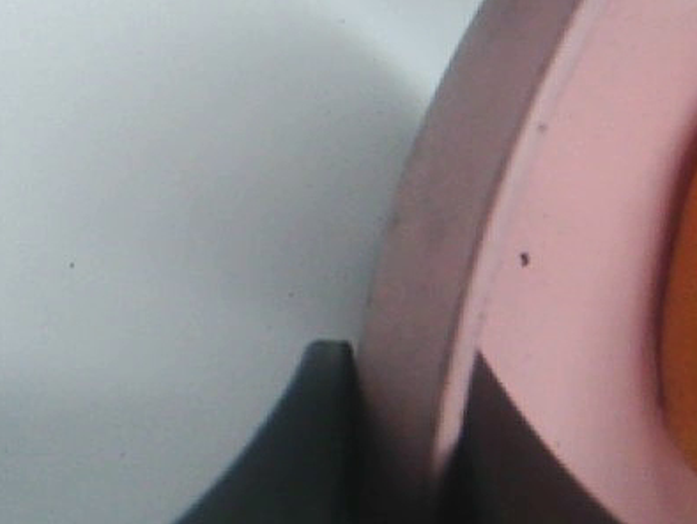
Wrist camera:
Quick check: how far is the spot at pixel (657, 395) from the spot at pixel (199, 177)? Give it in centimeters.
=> 14.3 cm
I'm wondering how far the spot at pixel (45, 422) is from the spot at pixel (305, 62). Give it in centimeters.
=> 12.8 cm
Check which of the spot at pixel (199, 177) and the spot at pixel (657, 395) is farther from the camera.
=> the spot at pixel (199, 177)
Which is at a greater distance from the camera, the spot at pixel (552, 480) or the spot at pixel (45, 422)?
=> the spot at pixel (45, 422)
